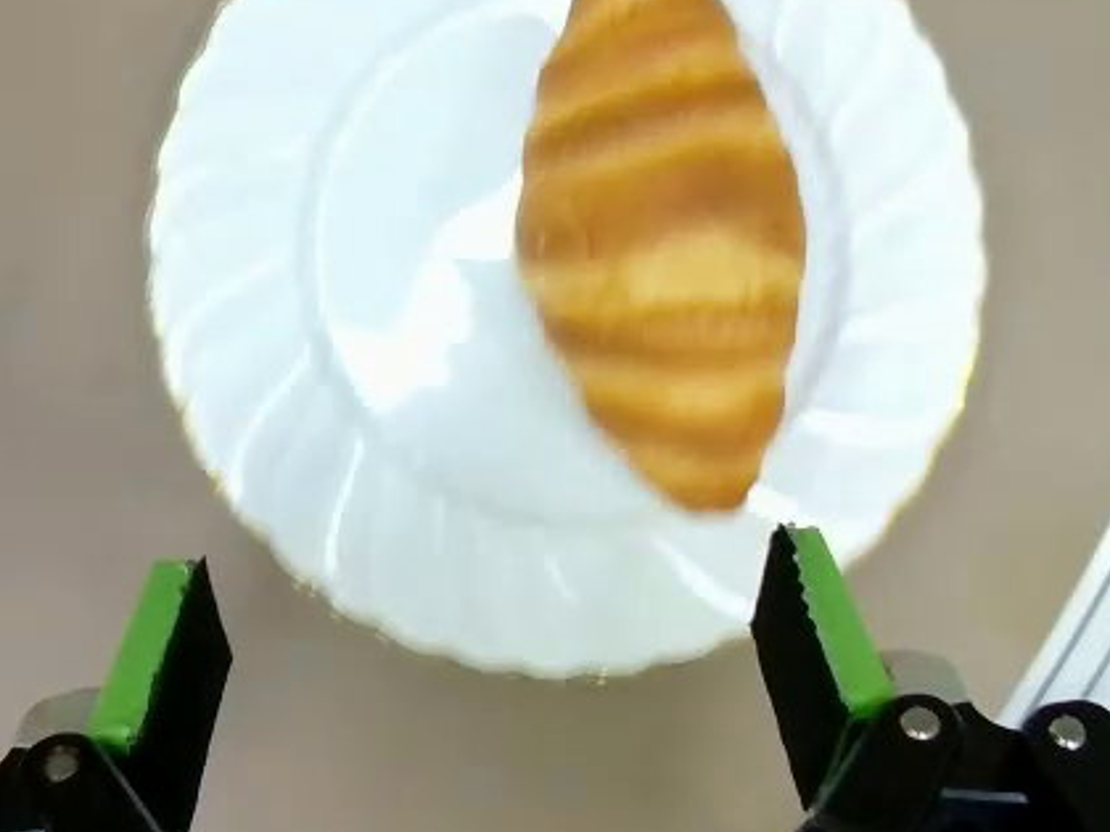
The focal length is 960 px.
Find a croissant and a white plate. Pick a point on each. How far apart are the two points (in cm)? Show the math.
Croissant: at (662, 223), depth ~ 20.6 cm
White plate: at (384, 418), depth ~ 25.0 cm
Difference across the image ~ 7.8 cm
Depth difference = 25.0 - 20.6 = 4.4 cm
Total distance = sqrt(difference across the image**2 + depth difference**2) = sqrt(7.8**2 + 4.4**2) = 9.0 cm
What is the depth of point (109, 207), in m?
0.26
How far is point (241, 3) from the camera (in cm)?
24.2
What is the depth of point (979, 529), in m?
0.25
